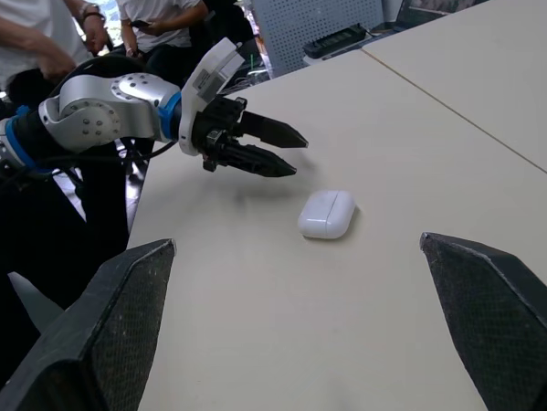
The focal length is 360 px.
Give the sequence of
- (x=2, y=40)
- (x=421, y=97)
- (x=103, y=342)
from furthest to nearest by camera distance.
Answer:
(x=2, y=40) > (x=421, y=97) > (x=103, y=342)

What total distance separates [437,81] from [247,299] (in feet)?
1.296

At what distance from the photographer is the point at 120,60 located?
388mm

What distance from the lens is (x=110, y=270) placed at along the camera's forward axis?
0.073 m

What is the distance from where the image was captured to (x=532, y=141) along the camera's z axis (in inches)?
13.00

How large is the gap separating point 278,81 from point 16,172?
460 millimetres

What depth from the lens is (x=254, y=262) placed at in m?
0.321

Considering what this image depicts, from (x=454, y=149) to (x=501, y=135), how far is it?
4.8 cm

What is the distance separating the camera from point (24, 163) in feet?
1.154

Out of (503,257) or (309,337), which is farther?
(309,337)

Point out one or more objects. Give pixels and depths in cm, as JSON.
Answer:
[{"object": "case", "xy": [326, 216], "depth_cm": 31.0}]

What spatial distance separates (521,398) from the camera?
63 mm

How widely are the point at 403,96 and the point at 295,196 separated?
0.228 m

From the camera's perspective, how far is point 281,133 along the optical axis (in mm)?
370

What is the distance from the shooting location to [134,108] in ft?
1.119

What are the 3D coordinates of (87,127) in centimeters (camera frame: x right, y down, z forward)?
(-18.6, -7.8, 34.3)

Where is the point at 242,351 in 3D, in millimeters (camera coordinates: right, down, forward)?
(-23, 108, 256)

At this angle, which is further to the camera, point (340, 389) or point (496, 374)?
point (340, 389)
